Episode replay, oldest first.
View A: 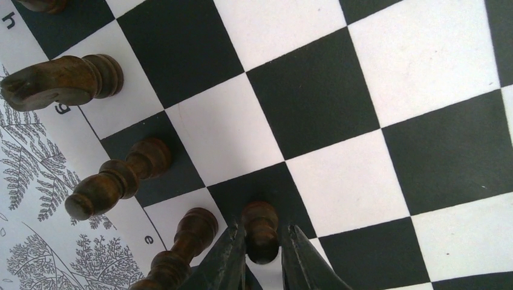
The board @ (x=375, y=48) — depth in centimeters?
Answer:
About 8.5 centimetres
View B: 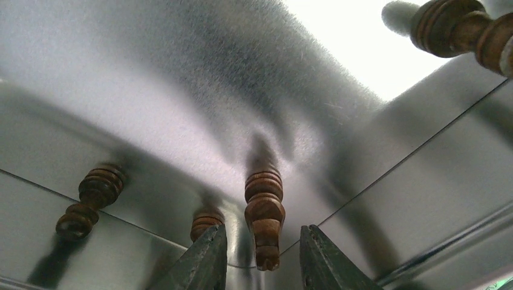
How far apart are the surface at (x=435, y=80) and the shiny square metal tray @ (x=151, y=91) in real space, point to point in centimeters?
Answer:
About 10.5 centimetres
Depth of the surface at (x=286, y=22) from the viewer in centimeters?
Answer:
About 8.5 centimetres
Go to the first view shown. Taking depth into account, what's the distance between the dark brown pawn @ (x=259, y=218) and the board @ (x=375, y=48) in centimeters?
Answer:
About 7.2 centimetres
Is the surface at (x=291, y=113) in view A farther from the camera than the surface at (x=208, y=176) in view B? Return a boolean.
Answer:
False
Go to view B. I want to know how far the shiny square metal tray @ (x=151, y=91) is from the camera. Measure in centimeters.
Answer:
About 9.7 centimetres
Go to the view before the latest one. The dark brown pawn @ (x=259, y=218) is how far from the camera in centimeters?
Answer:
About 10.0 centimetres
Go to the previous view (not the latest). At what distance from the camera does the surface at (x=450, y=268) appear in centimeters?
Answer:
About 10.7 centimetres
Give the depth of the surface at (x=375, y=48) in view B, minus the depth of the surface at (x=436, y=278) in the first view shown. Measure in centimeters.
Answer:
-2.0 centimetres
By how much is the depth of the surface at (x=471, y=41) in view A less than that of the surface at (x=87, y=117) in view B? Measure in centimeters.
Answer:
2.3 centimetres
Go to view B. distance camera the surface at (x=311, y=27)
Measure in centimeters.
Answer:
About 8.6 centimetres
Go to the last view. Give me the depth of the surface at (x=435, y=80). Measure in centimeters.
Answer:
About 9.6 centimetres
